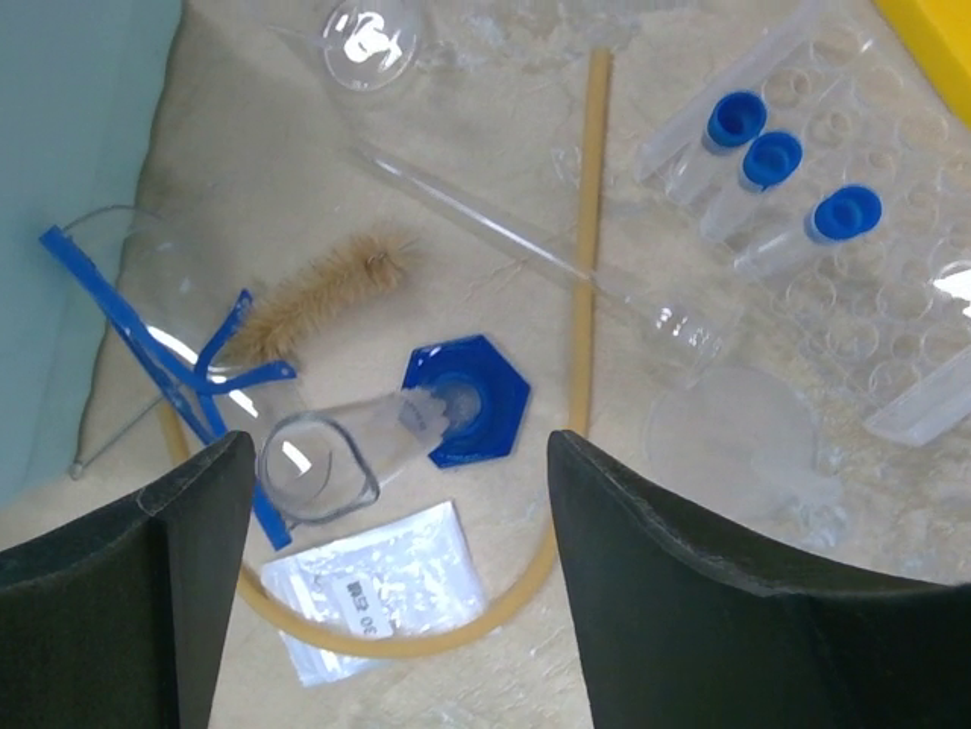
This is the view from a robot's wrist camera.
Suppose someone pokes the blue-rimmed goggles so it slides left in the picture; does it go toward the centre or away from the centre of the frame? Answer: Away from the centre.
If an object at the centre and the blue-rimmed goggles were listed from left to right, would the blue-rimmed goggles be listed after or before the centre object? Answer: Before.
